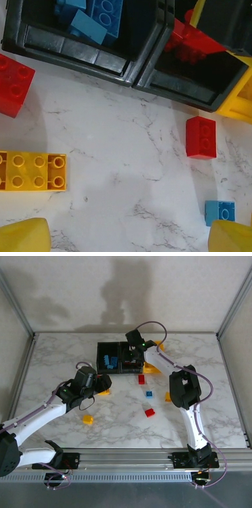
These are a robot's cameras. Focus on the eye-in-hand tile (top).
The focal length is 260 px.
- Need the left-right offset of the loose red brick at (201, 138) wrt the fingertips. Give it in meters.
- 0.086 m to the right
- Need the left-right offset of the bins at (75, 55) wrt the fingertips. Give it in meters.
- 0.049 m to the left
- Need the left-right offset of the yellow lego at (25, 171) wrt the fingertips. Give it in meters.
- 0.083 m to the left
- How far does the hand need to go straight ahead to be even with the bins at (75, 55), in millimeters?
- 166 mm
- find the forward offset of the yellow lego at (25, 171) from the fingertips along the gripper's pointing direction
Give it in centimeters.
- 9.9 cm
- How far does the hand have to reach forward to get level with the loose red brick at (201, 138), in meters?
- 0.215 m
